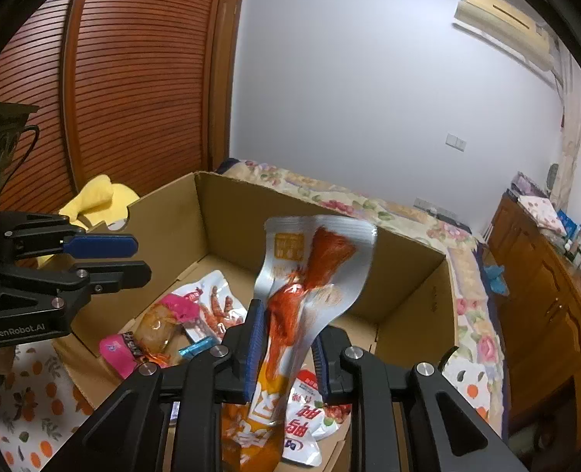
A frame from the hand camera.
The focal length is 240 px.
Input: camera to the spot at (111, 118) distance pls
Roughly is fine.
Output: 578 millimeters
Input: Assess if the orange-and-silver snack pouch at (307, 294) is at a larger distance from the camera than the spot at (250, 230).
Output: No
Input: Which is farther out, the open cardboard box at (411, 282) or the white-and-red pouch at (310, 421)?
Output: The open cardboard box
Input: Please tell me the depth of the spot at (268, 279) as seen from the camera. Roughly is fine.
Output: 118 millimeters
